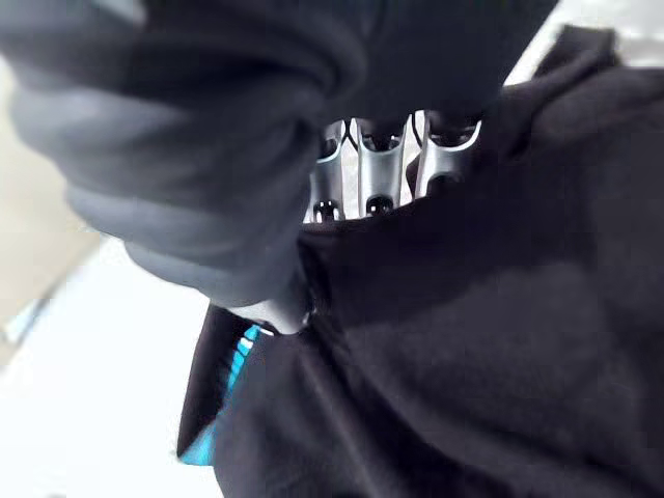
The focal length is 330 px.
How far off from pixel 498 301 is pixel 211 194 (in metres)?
0.092

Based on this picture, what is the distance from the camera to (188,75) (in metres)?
0.046

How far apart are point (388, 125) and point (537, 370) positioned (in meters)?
0.086

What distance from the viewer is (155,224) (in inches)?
2.42

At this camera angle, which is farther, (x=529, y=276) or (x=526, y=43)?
(x=529, y=276)

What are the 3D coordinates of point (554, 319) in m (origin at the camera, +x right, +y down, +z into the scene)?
(0.072, 0.016, 0.099)

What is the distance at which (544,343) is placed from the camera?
9.7cm

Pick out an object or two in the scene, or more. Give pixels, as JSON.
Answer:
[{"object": "black cloth", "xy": [497, 343]}]

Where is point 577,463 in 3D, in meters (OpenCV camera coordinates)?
(0.069, 0.052, 0.086)

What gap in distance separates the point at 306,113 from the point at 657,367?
114 mm

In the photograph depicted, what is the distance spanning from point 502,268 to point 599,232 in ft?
0.104

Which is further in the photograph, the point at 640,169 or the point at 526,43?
the point at 640,169

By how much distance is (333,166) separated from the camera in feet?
0.402

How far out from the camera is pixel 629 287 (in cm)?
9.6

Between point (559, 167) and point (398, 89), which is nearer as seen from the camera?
point (398, 89)

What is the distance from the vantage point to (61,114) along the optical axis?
0.047m

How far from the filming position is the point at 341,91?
0.069 m

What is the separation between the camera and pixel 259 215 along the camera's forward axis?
0.067 meters
